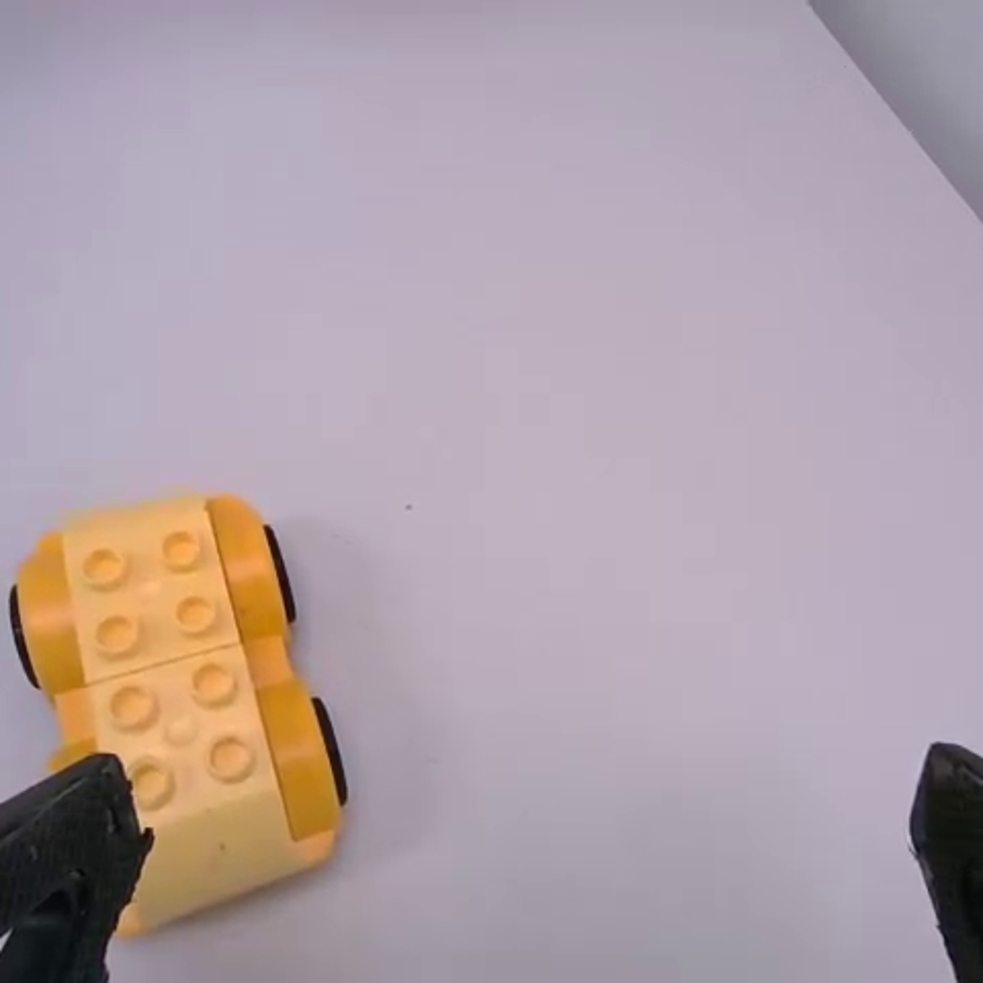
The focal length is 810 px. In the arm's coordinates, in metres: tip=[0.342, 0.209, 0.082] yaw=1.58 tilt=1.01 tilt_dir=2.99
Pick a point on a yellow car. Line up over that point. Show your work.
Yellow car: pixel (181, 707)
Where the gripper would land: (407, 888)
Error right in the image ≈ -0.054 m
Error up in the image ≈ 0.029 m
Image right, in the arm's axes = (cos(yaw), sin(yaw)) = (cos(1.58), sin(1.58)) = (-0.009, 1.000)
Image up, in the arm's axes = (-sin(yaw), cos(yaw)) = (-1.000, -0.009)
Move = error right * image right + error up * image up = -0.054 * (-0.009, 1.000) + 0.029 * (-1.000, -0.009) = (-0.029, -0.054) m
Target = tip + move = (0.342, 0.209) + (-0.029, -0.054) = (0.313, 0.155) m
Distance to move = sqrt((-0.029)^2 + (-0.054)^2) = 0.061 m
Lined up before the move (within 0.02 m)? 0.061 >= 0.02, so no
